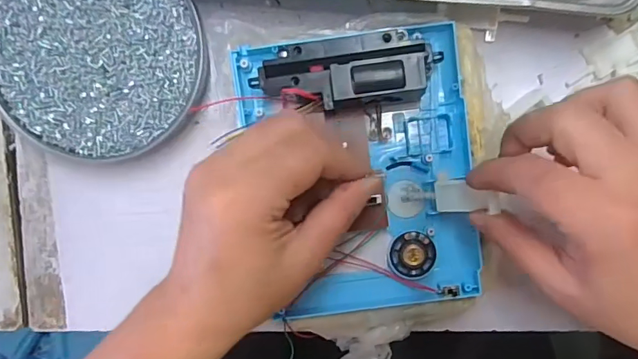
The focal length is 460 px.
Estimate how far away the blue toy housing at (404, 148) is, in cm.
26.8
